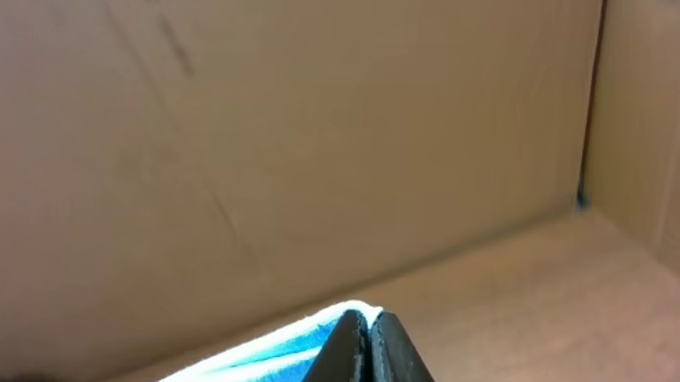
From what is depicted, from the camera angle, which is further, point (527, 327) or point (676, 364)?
point (527, 327)

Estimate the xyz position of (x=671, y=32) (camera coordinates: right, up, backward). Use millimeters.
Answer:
(454, 217, -570)

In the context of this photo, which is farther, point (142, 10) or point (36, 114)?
point (36, 114)

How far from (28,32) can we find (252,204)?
36.0 centimetres

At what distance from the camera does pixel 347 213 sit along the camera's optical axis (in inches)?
30.82

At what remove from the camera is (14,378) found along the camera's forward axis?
0.856 m

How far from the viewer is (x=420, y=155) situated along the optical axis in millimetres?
739

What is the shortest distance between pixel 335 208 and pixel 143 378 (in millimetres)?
499

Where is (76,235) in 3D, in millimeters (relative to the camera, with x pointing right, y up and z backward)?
(-391, -66, -690)

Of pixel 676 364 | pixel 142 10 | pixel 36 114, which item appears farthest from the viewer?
pixel 676 364

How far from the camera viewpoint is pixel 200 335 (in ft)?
2.927

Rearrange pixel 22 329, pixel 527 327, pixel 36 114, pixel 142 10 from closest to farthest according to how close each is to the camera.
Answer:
pixel 142 10 → pixel 36 114 → pixel 527 327 → pixel 22 329

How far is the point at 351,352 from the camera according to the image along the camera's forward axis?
7.3 cm

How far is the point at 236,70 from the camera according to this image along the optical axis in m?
0.585

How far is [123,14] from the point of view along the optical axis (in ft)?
1.700

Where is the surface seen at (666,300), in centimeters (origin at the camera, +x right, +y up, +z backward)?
(53.2, -17.8, -69.6)

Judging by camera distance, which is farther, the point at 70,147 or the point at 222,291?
the point at 222,291

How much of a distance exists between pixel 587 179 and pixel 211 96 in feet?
2.393

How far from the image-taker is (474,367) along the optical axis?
70.6 centimetres

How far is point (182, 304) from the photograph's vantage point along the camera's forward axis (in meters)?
0.829

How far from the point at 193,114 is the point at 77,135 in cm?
14.7

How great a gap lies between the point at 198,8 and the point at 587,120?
66.4cm

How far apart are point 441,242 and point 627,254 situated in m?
0.337
